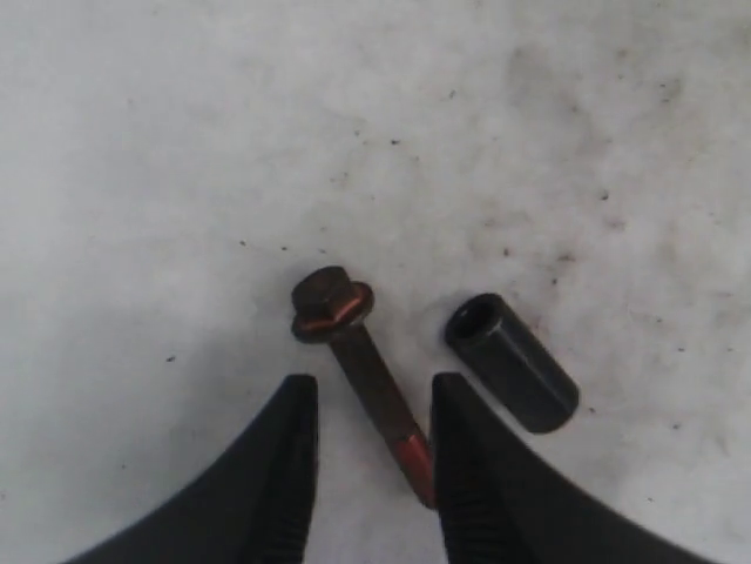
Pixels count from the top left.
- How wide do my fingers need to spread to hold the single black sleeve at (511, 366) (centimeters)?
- 1.7 centimeters
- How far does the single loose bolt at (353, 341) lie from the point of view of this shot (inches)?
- 5.1 inches
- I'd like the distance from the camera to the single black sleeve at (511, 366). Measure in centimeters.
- 13.5 centimeters
